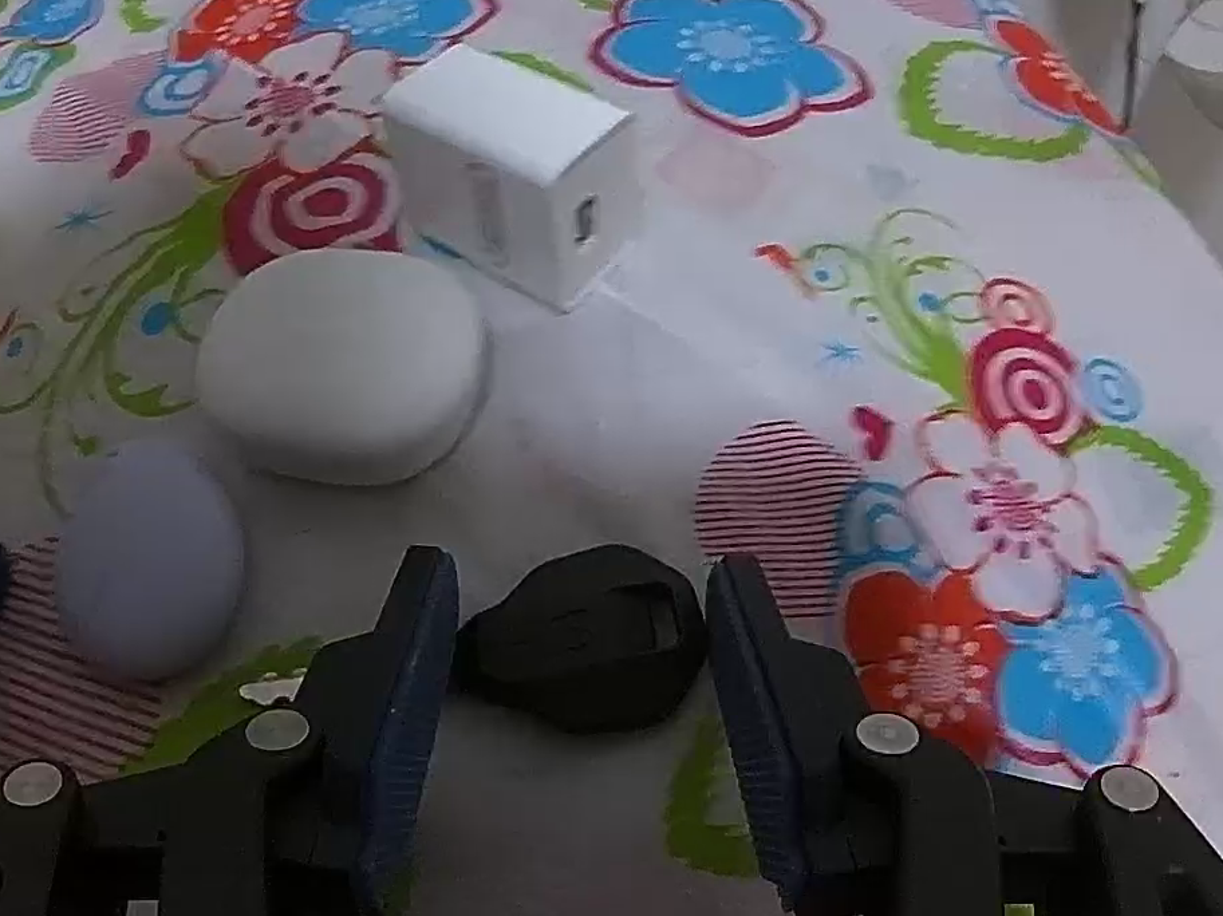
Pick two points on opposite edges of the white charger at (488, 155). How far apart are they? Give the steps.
True size ≈ 5.9 cm
Edges: (381, 100), (634, 232)
Size in the image = sqrt((634 - 381)^2 + (232 - 100)^2) = 285 px
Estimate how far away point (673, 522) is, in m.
0.138
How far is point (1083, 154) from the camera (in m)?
0.202
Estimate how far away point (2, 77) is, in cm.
25.5
